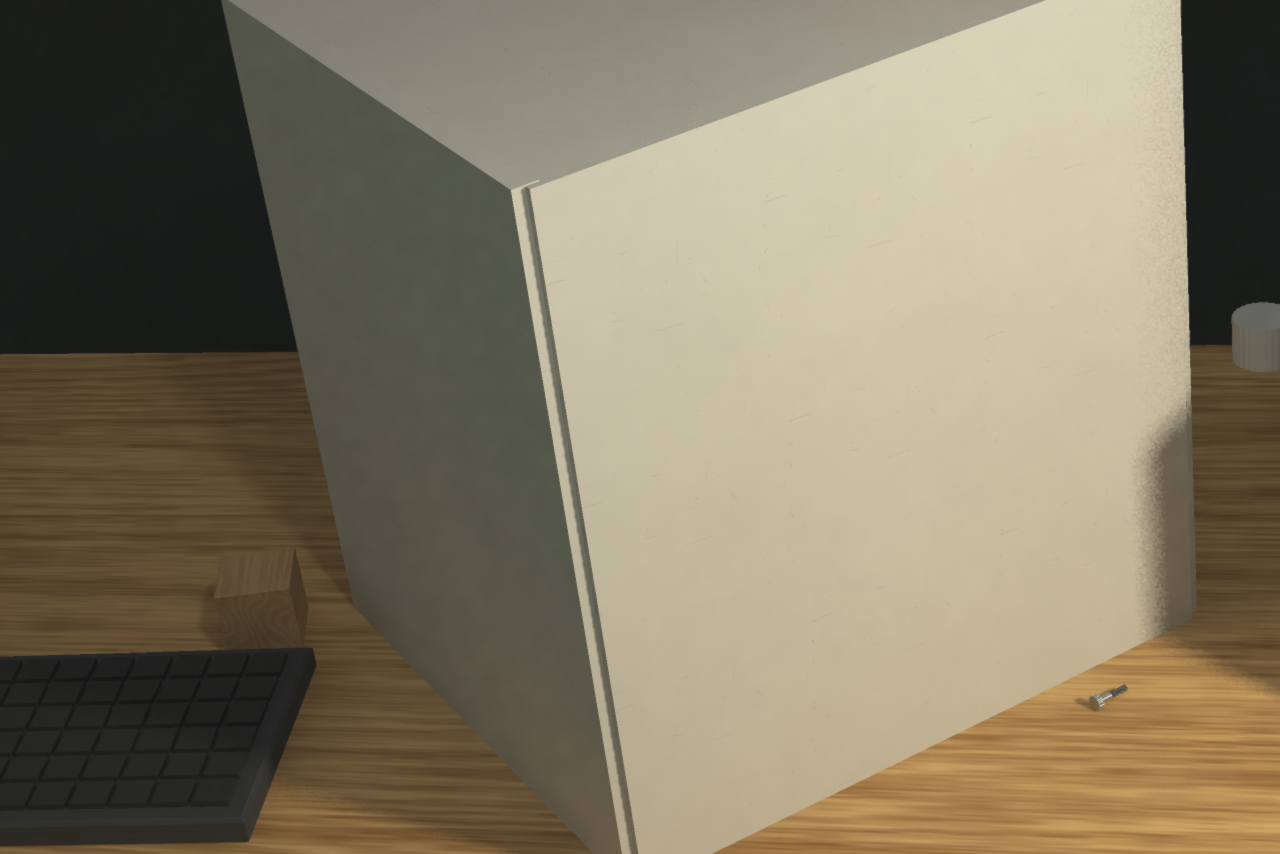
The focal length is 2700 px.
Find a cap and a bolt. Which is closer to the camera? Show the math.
Cap: at (1256, 337), depth ≈ 140.7 cm
Bolt: at (1100, 700), depth ≈ 118.3 cm
Compare the depths: 118.3 < 140.7
Closer to the camera: bolt
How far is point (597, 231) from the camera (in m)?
0.983
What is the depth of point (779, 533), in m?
1.086
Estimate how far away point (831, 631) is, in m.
1.122
